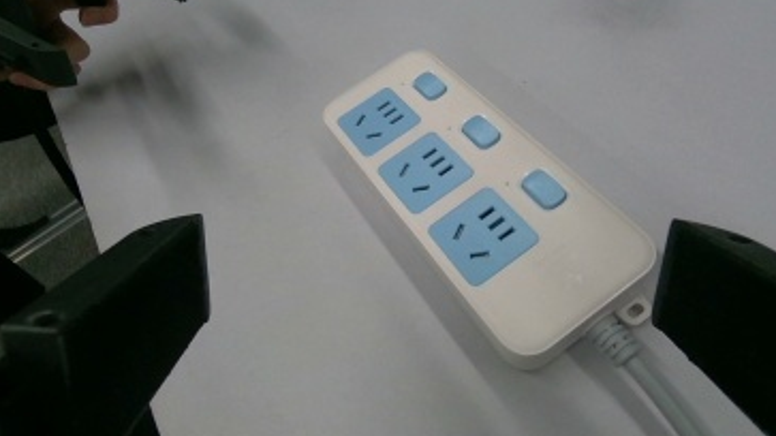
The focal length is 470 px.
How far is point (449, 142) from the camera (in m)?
0.220
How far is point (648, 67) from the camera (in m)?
0.248
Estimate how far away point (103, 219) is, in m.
0.297
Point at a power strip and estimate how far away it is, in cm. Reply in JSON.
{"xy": [541, 255], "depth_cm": 18.1}
